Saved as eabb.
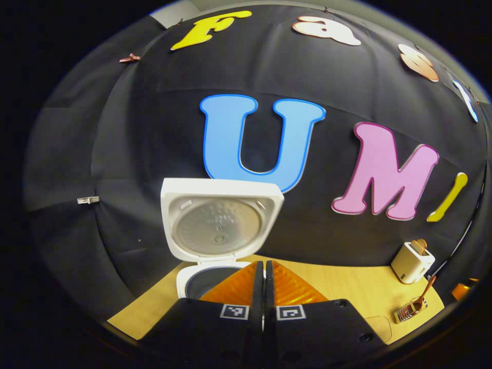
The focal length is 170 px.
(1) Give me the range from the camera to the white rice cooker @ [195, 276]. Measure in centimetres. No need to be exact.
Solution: 32 centimeters
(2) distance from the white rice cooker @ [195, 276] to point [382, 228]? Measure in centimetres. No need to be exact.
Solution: 61 centimeters
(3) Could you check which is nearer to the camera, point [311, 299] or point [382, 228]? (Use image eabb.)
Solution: point [311, 299]
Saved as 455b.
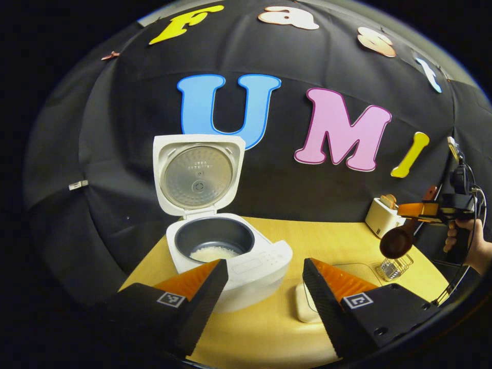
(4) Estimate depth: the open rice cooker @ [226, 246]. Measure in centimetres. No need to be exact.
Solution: 49 centimeters
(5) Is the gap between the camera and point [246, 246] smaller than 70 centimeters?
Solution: yes
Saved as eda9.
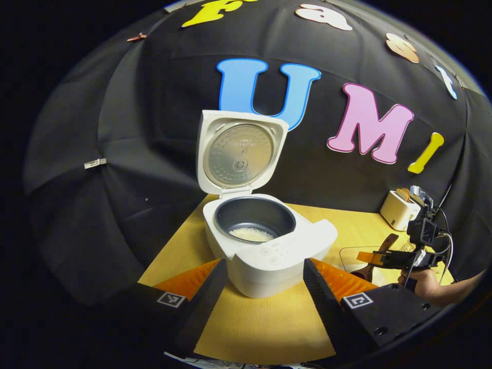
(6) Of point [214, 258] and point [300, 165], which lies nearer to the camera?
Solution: point [214, 258]
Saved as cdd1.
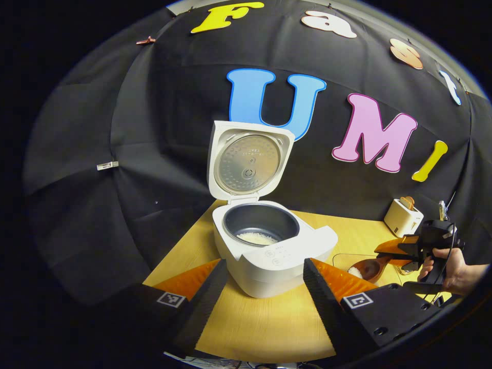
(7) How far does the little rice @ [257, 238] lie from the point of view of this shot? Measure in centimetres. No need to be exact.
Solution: 50 centimeters
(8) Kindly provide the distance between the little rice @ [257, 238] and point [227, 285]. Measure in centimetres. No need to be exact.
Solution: 20 centimeters
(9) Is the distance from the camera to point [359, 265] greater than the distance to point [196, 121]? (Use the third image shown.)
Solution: no
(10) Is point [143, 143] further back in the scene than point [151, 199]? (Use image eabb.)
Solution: no
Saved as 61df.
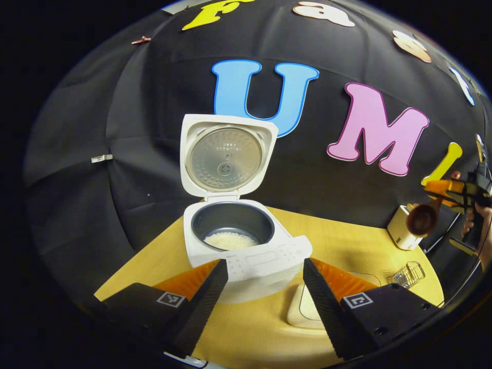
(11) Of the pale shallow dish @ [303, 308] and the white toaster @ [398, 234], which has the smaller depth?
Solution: the pale shallow dish
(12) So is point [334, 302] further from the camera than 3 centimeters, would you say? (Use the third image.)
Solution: yes
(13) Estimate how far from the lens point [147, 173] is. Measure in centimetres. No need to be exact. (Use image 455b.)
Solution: 61 centimeters
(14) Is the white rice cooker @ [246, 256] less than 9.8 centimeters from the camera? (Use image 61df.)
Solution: no
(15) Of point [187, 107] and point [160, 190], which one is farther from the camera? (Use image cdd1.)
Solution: point [160, 190]
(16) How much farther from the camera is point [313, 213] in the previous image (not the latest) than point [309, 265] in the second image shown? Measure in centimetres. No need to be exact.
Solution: 61 centimeters
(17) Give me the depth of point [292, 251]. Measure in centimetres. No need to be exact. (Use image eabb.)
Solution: 54 centimeters
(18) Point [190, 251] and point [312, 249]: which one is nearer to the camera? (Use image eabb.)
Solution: point [190, 251]
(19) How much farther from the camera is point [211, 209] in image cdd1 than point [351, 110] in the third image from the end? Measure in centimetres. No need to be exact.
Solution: 31 centimeters
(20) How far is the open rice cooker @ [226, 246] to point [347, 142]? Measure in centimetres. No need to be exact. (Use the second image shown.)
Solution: 58 centimeters
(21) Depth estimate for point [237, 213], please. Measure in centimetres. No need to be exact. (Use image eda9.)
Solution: 48 centimeters
